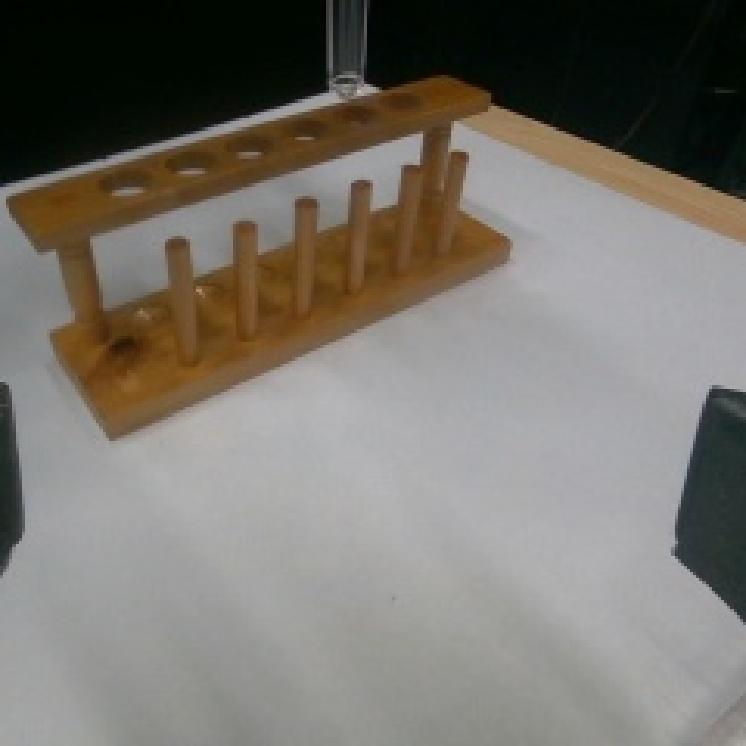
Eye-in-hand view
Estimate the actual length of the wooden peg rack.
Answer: 0.196 m
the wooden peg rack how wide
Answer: 0.103 m
